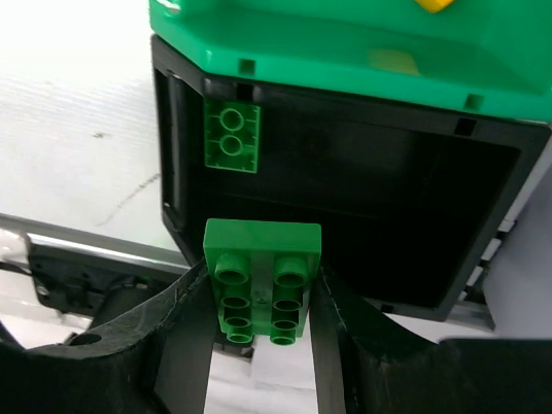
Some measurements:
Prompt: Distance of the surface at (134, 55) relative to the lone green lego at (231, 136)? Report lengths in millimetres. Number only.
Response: 75

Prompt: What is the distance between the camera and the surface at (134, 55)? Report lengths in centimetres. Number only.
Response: 23.8

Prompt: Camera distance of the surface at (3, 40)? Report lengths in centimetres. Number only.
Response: 24.1

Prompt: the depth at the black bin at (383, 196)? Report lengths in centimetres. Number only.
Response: 27.0

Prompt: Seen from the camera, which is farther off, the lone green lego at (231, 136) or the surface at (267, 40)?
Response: lone green lego at (231, 136)

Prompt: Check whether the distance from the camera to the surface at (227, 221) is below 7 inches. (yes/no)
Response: Yes.

